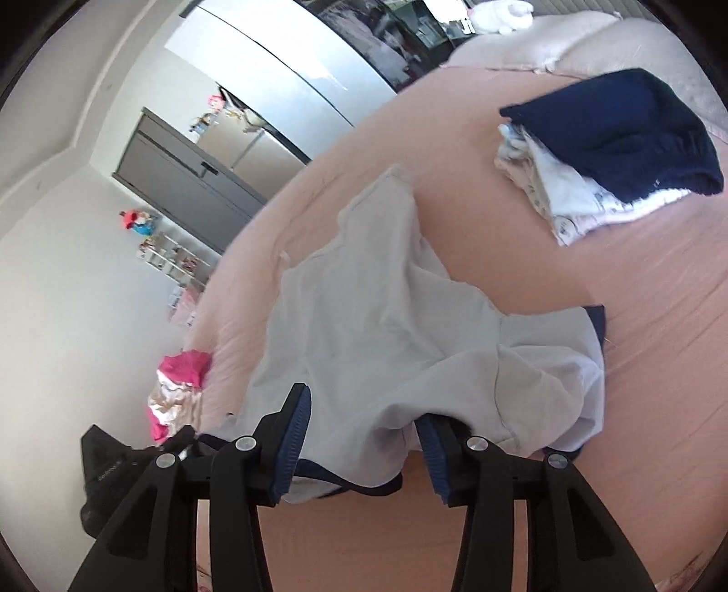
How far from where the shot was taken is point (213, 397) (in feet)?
1.657

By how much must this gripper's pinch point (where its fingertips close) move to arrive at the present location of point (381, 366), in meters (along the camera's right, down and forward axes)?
(0.014, 0.006, 0.097)

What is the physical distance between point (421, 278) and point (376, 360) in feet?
0.265

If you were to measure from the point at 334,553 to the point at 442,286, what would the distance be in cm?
24.7

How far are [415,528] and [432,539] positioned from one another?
0.016 meters

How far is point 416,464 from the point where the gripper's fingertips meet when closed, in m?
0.099

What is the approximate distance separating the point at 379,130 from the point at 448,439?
77.2cm

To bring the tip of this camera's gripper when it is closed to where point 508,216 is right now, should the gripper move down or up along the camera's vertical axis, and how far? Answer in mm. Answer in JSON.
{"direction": "up", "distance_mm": 129}

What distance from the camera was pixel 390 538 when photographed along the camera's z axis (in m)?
0.156

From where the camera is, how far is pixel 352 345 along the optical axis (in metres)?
0.259

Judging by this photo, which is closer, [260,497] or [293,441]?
[260,497]

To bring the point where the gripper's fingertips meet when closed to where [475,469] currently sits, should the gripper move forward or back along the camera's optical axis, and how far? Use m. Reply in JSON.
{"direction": "back", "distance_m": 0.058}

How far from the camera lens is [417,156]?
0.407m

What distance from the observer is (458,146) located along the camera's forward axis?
0.339m

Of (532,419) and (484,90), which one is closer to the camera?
(532,419)

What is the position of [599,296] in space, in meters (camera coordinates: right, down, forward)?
(0.161, -0.013, 0.139)

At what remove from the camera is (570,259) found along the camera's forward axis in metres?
0.165

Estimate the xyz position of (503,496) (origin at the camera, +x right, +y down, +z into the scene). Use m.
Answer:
(0.037, 0.047, 0.055)

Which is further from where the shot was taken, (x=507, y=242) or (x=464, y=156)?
(x=464, y=156)

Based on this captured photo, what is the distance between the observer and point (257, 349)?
0.450 m

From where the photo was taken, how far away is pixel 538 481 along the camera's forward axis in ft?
0.205

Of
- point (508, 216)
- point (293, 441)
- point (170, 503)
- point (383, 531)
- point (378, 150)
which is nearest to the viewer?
point (170, 503)

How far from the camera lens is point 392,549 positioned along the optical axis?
149 mm

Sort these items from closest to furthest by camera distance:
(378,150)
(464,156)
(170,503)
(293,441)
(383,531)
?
(170,503) < (293,441) < (383,531) < (464,156) < (378,150)

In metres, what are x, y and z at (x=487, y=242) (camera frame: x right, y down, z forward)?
(0.113, -0.065, 0.230)

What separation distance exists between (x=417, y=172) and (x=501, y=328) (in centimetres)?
29.8

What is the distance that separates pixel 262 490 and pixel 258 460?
1.3 centimetres
